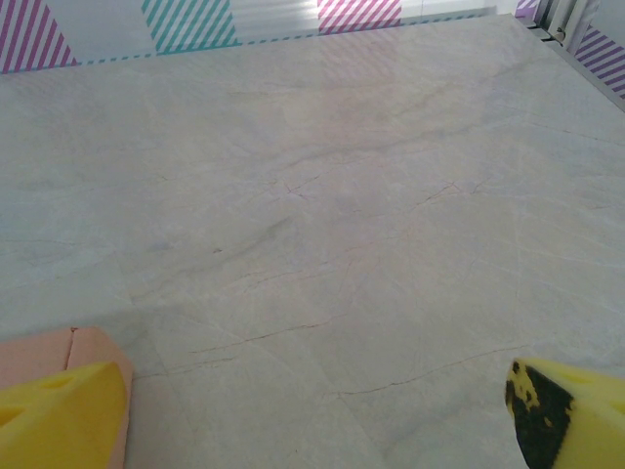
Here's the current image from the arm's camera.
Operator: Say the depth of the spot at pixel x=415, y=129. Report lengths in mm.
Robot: Around 271 millimeters.
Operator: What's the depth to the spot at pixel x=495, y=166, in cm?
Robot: About 24.0 centimeters.
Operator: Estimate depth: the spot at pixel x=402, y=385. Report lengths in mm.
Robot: Around 158 millimeters.
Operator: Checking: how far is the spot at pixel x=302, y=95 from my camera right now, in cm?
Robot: I'd estimate 31.2 centimeters.
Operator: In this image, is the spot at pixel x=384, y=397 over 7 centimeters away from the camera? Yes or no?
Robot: yes
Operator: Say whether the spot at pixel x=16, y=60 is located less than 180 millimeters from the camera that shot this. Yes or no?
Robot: no
